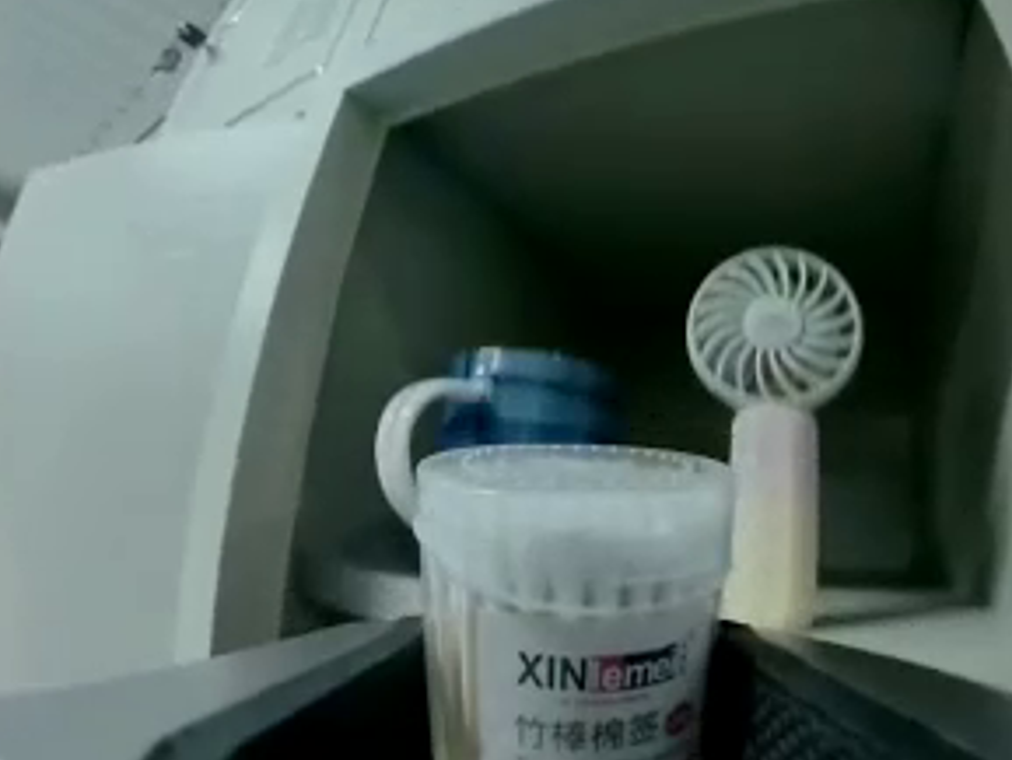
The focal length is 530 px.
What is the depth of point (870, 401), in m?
0.451
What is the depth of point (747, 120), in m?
0.248
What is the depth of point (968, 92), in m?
0.190
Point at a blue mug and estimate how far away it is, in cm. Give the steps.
Position in the image: (498, 394)
Endpoints: (376, 460), (605, 372)
Apparent span = sqrt((605 - 376)^2 + (460 - 372)^2) = 245 px
True span ≈ 9.1 cm
Distance from the camera = focal length * true span / apparent span = 530 * 9.1 / 245 = 19.7 cm
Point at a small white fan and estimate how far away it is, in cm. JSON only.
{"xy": [772, 330], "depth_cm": 17.9}
